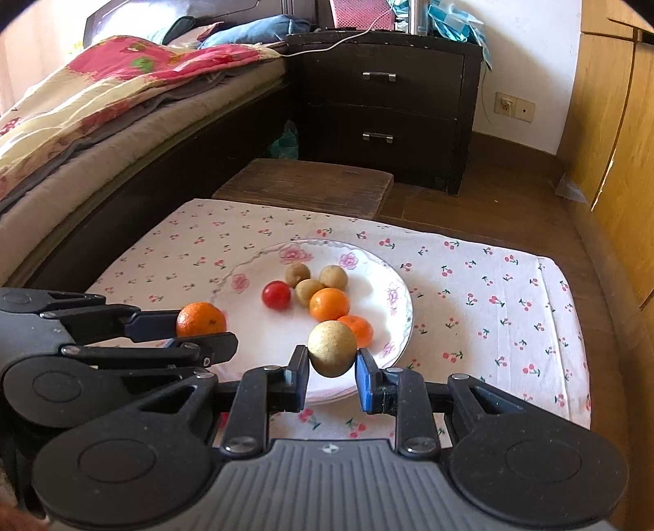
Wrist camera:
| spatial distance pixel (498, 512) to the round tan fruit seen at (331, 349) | 4.1 in |
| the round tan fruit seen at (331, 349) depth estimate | 5.3 in |
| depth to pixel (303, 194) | 17.9 in |
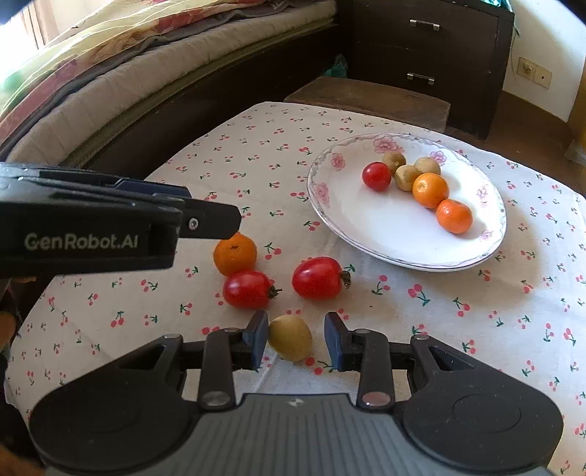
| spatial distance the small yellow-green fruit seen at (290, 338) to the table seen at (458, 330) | 5.0 in |
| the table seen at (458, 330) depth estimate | 6.6 in |
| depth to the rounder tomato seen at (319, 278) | 7.2 in |
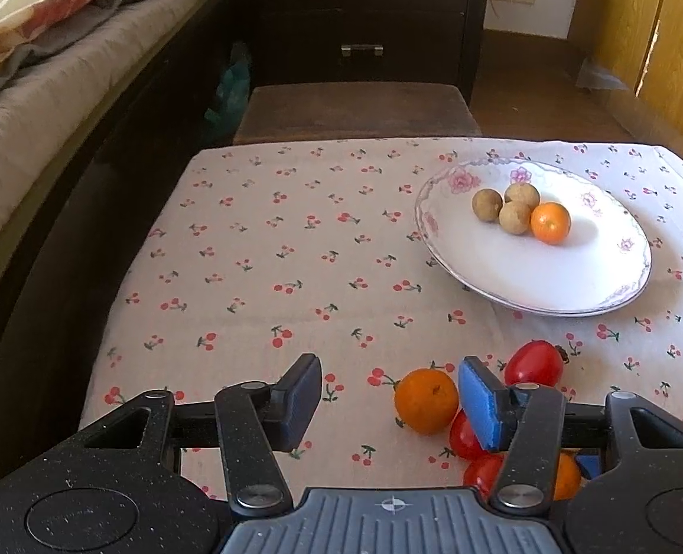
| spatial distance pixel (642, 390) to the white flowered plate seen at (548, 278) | 4.2 in |
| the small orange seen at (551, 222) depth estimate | 12.0 in |
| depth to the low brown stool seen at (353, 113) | 19.4 in |
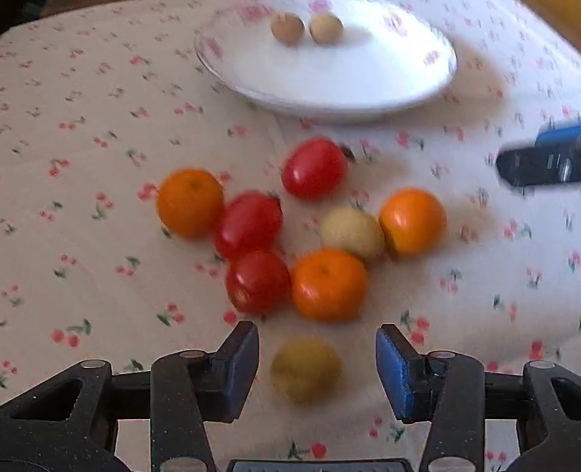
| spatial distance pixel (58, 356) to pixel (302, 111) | 7.2 in |
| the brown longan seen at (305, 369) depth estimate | 6.8 in |
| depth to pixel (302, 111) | 10.0 in |
